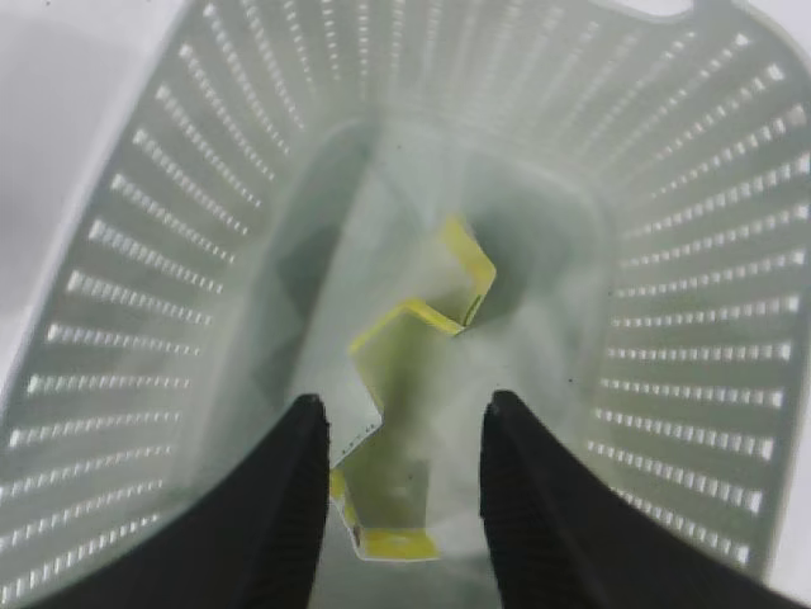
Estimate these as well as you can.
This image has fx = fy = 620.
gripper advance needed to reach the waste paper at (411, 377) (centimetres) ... 8.2
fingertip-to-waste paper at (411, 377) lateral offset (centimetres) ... 0.5 right
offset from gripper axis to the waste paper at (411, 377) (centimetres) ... 0.5 right, 4.6 down
